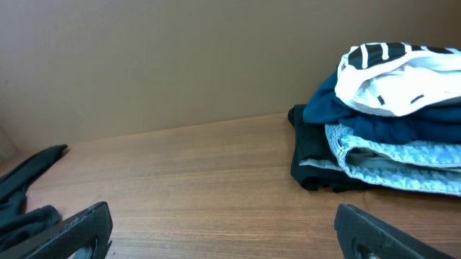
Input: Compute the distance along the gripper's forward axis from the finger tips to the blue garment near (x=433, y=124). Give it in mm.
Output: 215 millimeters.
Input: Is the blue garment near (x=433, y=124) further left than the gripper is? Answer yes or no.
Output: No.
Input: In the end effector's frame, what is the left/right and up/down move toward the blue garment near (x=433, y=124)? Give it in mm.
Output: 274 millimeters to the right and 53 millimeters down.
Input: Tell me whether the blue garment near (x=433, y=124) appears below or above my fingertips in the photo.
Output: Above.
